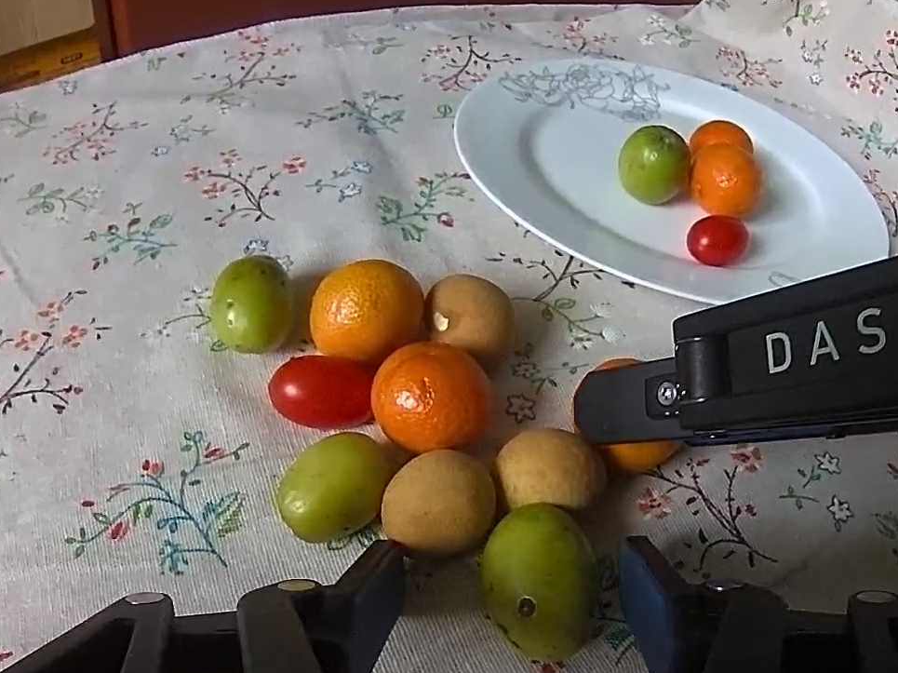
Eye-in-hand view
If the green fruit seen at (x=538, y=565) were packed so it is in the same image column as the red cherry tomato seen at (x=718, y=237), would that mean pushing it left?
Options: no | yes
no
Which side of the cardboard box seen at (x=20, y=15) would you tap to send it away from the middle of the picture, left or right?
Options: left | right
right
Is the pixel column number of the cardboard box seen at (x=20, y=15) lower than that of the image's centre column?
Options: yes | no
yes
If a vertical crop line were drawn between the red cherry tomato seen at (x=718, y=237) and the green fruit seen at (x=538, y=565), which side, right or left, should you keep to retain the green fruit seen at (x=538, y=565)?
Options: left | right
left
